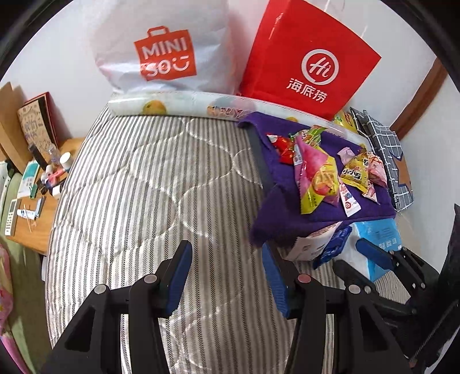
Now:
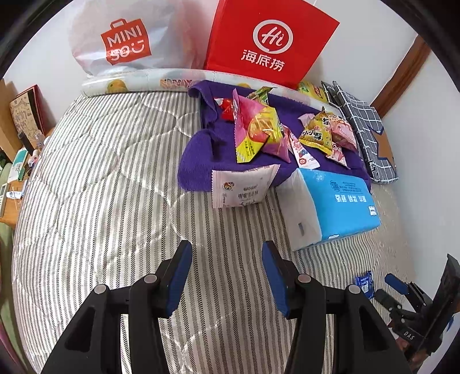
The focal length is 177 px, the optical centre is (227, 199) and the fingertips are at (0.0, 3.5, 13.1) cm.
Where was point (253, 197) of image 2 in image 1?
[320, 251]
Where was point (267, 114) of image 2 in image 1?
[330, 167]
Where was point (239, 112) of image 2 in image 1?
[303, 160]
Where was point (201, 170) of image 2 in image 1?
[279, 231]
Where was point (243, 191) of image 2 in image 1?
[316, 250]
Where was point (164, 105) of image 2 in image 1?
[213, 137]
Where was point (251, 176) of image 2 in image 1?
[324, 237]
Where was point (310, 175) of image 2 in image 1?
[363, 228]
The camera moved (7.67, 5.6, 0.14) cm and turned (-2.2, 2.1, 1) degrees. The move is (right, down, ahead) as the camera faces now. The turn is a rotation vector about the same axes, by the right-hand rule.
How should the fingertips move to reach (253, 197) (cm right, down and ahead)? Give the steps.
In image 1: (320, 251)
Lens distortion: too large to triangulate
Estimated depth ≈ 18.8 cm
Right of the camera = (x - centre x) * depth / focal length = (253 - 227) * 18.8 / 177 = 2.8 cm
Down from the camera = (y - centre y) * depth / focal length = (197 - 199) * 18.8 / 177 = -0.2 cm
Offset = (right, down, depth) - fingertips = (2.8, -0.2, 18.8) - (0.0, 3.5, 13.1) = (2.8, -3.7, 5.7) cm
If I closed now, would that point be between the fingertips? no
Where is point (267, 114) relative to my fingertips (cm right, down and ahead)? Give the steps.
In image 1: (330, 167)
Lens distortion: too large to triangulate
Estimated depth ≈ 20.6 cm
Right of the camera ≈ 5.2 cm
Down from the camera ≈ -11.0 cm
Offset = (right, down, depth) - fingertips = (5.2, -11.0, 20.6) - (0.0, 3.5, 13.1) = (5.2, -14.5, 7.5) cm
If I closed now, would that point be between the fingertips? no
